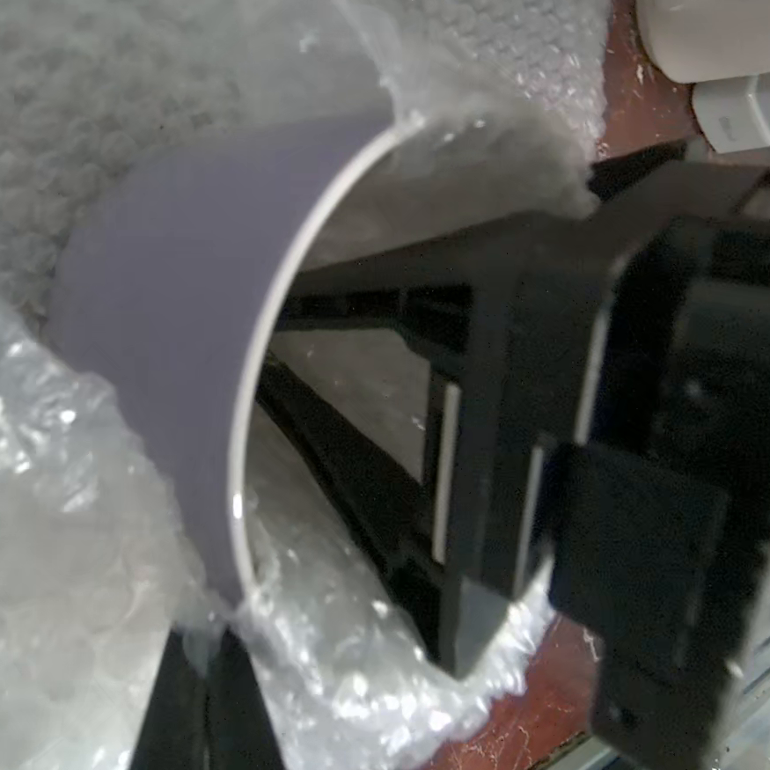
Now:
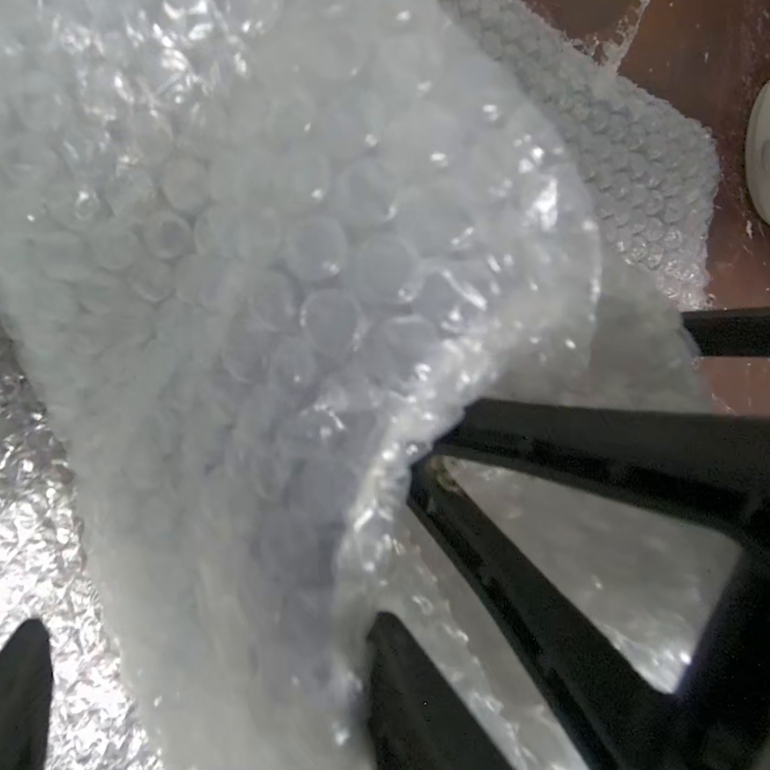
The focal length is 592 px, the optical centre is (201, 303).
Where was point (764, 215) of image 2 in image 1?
[652, 54]
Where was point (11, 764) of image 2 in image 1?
on the gripper
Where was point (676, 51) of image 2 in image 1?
out of view
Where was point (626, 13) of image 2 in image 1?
out of view
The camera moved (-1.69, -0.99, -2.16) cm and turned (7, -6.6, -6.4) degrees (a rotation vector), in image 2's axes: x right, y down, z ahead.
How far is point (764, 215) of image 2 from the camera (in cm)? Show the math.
Match in image 1: (652, 54)
Lens distortion: small, but non-square pixels can throw off triangulation
Depth ≈ 28.0 cm
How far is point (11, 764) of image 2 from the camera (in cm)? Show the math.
Match in image 1: it moves with the camera, so can't triangulate
Depth ≈ 7.8 cm
